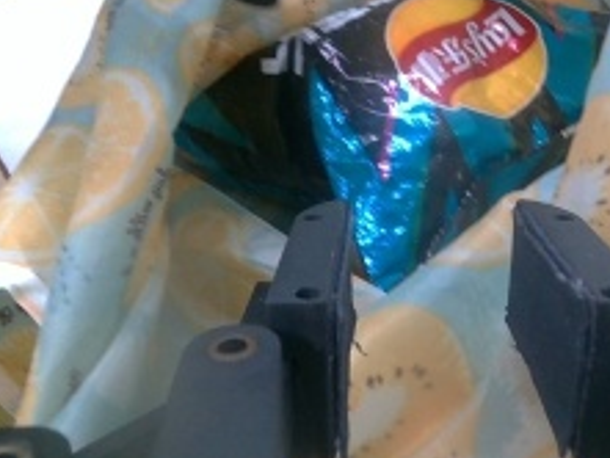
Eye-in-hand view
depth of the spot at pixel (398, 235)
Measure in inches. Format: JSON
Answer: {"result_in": 6.9}
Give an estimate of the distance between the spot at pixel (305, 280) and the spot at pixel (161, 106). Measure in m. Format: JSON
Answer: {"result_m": 0.090}
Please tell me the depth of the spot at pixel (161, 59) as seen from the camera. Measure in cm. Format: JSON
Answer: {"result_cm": 16.0}
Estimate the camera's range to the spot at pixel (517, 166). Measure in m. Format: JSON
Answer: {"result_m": 0.182}
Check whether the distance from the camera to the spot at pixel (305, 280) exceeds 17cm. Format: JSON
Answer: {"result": false}
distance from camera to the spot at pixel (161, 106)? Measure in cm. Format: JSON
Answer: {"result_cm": 15.2}
